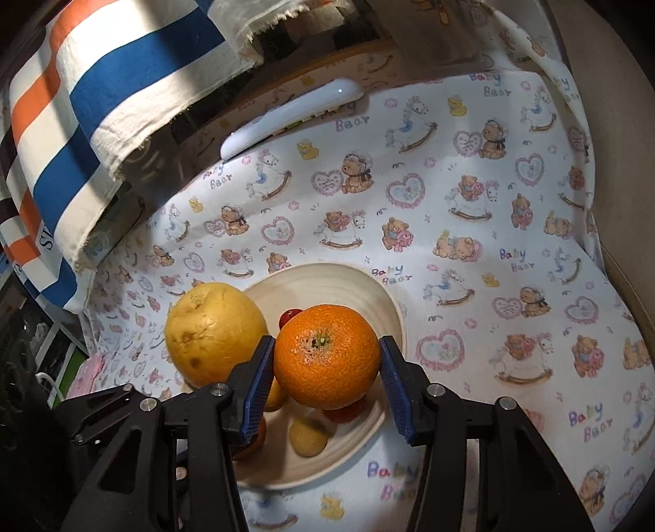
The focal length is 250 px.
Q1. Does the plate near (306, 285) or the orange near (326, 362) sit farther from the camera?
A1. the plate

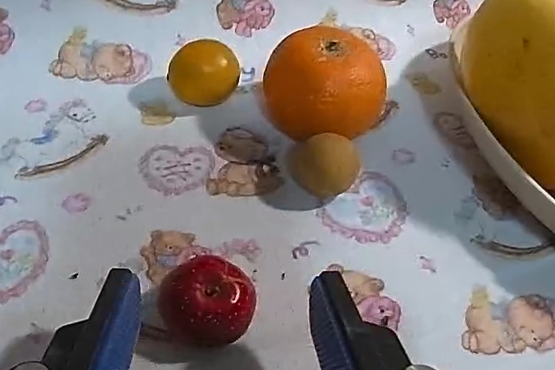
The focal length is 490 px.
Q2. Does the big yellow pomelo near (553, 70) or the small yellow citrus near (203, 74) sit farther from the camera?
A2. the small yellow citrus

